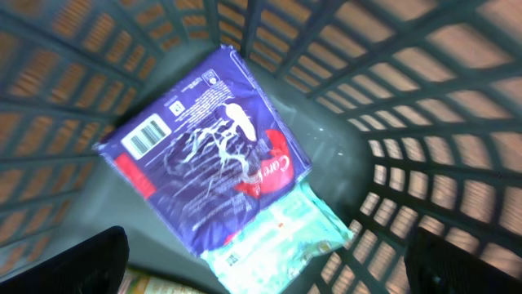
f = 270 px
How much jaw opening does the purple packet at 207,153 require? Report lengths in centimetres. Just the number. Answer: 11.8
